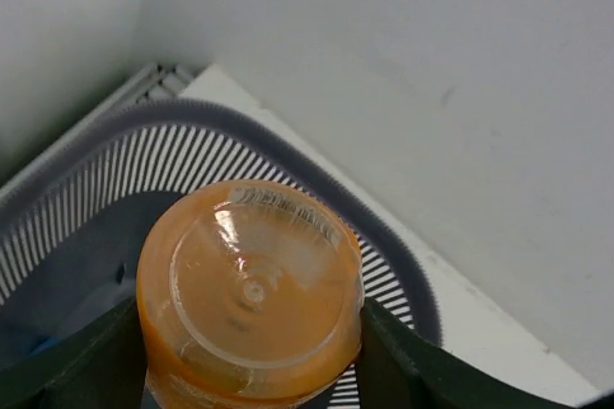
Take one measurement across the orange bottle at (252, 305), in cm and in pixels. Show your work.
Real size ≈ 5.6 cm
Endpoints: (140, 314), (361, 298)
Size in the image = √((361 - 140)² + (314 - 298)²) = 222 px
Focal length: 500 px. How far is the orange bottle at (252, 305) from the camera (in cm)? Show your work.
Distance from the camera = focal length · real size / size in the image = 500 · 5.6 / 222 = 12.6 cm
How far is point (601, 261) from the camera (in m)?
0.590
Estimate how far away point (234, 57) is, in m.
0.671
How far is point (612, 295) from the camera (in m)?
0.617
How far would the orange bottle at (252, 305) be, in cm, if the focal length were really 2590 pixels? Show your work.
Distance from the camera = focal length · real size / size in the image = 2590 · 5.6 / 222 = 65.3 cm
